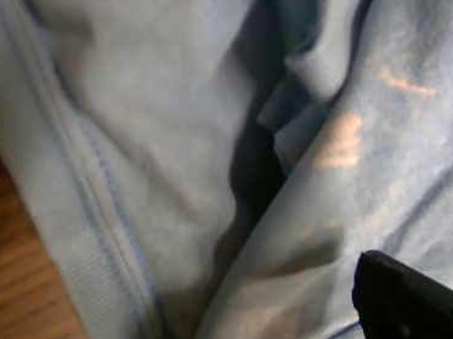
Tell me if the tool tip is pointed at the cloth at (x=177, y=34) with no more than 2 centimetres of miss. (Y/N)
N.
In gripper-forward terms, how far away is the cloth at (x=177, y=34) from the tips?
0.040 metres.
